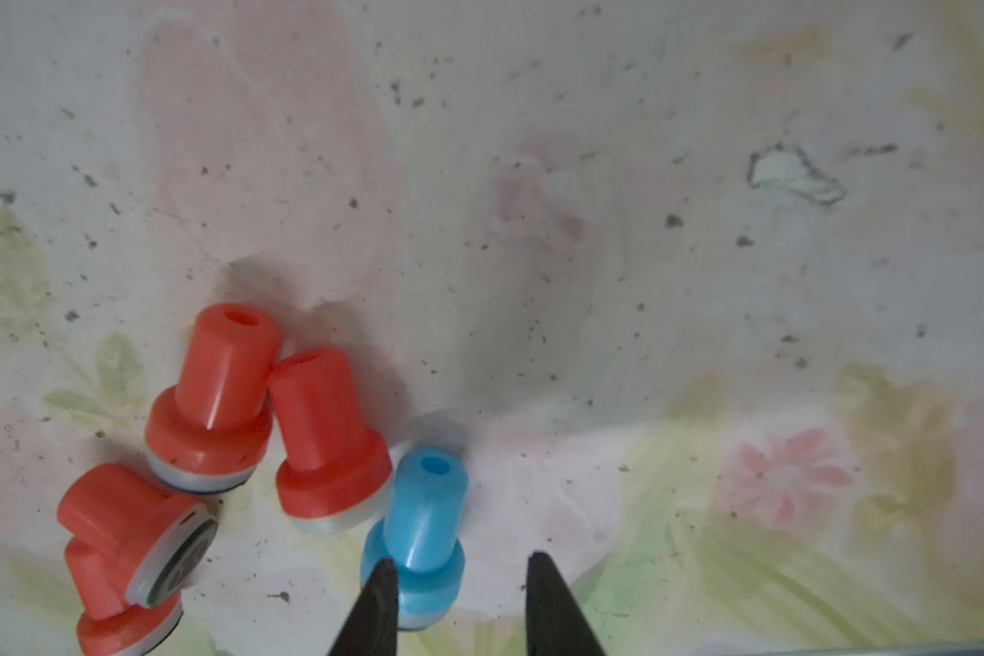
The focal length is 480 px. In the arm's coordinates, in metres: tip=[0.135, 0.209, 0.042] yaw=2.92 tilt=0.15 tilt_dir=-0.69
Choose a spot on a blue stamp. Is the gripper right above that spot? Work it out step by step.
Blue stamp: at (421, 521)
Spot straight below the gripper: (473, 493)
Gap right in the picture ≈ -0.011 m
Gap up in the picture ≈ -0.001 m
Picture right, in the arm's axes = (cos(yaw), sin(yaw)) = (cos(2.92), sin(2.92)) = (-0.976, 0.220)
Picture up, in the arm's axes = (-sin(yaw), cos(yaw)) = (-0.220, -0.976)
Move = gap right × picture right + gap up × picture up = -0.011 × (-0.976, 0.220) + (-0.001) × (-0.220, -0.976) = (0.011, -0.001) m
New position = tip + move = (0.135, 0.209) + (0.011, -0.001) = (0.146, 0.208) m
Distance to move = √(0.011² + (-0.001)²) = 0.011 m
Lined up (within 0.02 m)? 0.011 < 0.02, so yes
